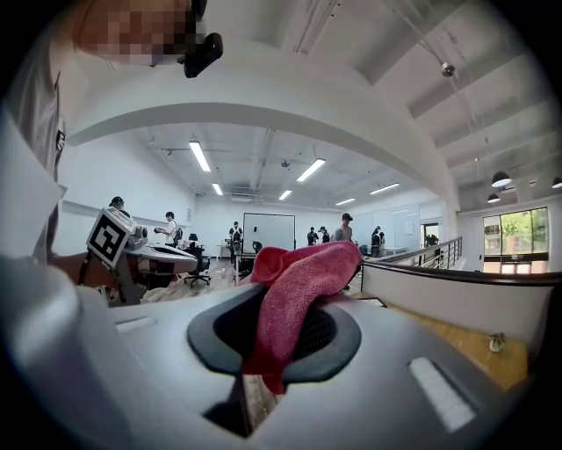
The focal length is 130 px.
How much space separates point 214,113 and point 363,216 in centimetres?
677.8

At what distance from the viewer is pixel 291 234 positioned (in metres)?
3.133

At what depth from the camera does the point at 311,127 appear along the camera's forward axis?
1.007 meters

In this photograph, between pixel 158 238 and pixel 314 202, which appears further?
pixel 314 202

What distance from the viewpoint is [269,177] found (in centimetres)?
507.9

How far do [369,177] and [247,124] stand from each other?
5637mm

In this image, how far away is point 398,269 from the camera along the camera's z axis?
73.2 centimetres

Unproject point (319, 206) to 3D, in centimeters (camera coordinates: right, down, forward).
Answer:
(197.8, -63.0, 640.6)

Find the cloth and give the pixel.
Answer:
(293,291)

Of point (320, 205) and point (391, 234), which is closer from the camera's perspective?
point (391, 234)

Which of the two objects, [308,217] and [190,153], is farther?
[308,217]

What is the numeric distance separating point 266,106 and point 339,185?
5752 millimetres

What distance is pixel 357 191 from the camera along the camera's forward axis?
19.516 feet

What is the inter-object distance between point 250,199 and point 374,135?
5.289 metres

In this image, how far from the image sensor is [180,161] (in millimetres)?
3213

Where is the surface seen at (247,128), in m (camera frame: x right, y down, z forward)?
(-0.698, -1.972, 2.504)

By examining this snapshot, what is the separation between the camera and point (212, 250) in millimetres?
5546

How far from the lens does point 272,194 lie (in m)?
5.845
